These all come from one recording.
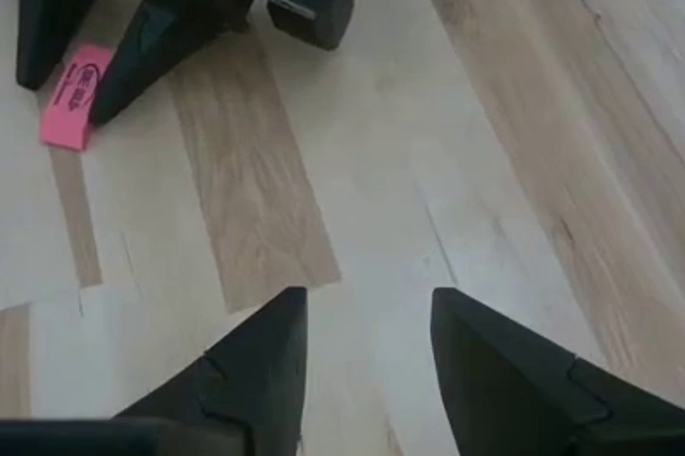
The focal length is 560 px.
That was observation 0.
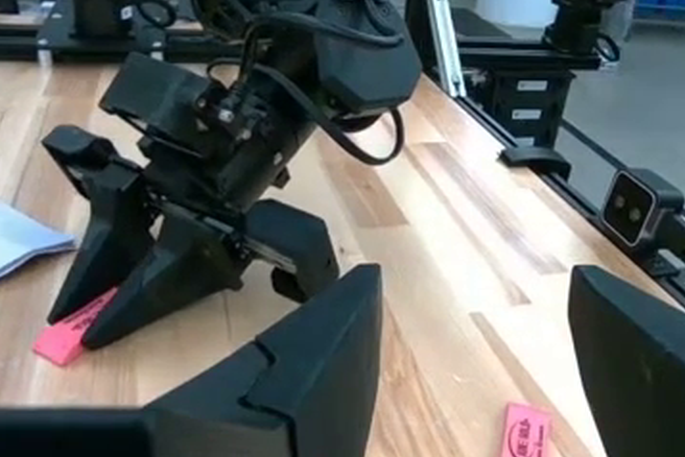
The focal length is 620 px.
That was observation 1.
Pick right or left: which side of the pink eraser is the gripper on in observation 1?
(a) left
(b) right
(a) left
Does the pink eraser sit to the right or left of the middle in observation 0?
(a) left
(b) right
(a) left
